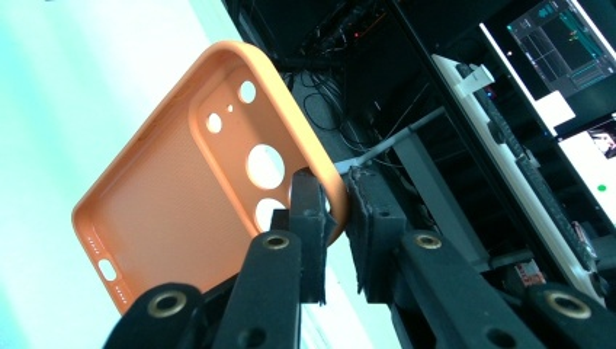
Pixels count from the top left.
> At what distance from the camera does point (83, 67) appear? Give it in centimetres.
About 31.8 cm
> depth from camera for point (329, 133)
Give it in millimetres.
About 1811 mm
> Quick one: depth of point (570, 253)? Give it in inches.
About 41.7 in
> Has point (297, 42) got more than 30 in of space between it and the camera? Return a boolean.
True
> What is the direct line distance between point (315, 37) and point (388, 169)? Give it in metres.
About 0.886 m
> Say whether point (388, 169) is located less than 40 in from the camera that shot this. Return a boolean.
False
